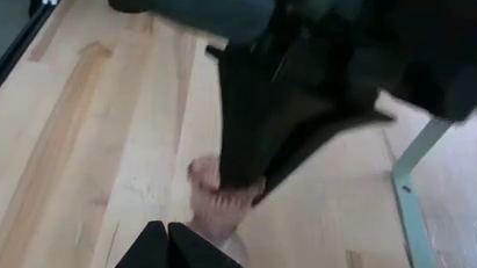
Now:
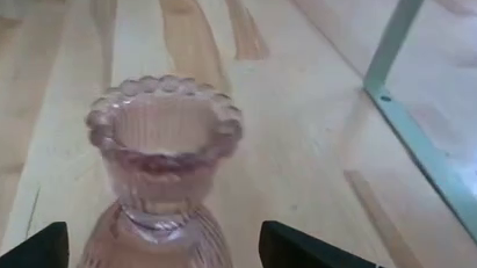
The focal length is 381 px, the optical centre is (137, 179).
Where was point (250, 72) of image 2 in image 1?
hidden
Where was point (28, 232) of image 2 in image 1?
[108, 256]
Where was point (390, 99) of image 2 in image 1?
[410, 190]
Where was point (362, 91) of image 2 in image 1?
[389, 176]
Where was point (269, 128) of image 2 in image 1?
[299, 200]
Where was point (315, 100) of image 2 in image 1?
[344, 178]
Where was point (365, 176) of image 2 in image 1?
[362, 259]
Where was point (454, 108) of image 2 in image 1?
[463, 208]
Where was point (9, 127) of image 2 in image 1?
[100, 162]
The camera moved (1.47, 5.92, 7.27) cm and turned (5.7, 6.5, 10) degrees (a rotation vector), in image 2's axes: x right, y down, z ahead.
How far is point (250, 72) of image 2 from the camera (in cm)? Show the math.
Match in image 1: hidden, so can't triangulate
Depth ≈ 28.8 cm
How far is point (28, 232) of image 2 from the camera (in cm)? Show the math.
Match in image 1: (108, 256)
Lens distortion: small
Without the rotation = (108, 256) rotated by (-5.7, -6.5, -10) degrees = (81, 305)
Shift in y = 305 - 232 = 73 px
Pixels from centre = 305 - 179 = 126 px
Depth = (focal length * move down - pixels from centre * move ahead) / shift = (381 * 5.92 - 126 * 7.27) / 73 = (2255.52 - 916.02) / 73 = 1339.5 / 73 = 18.3 cm
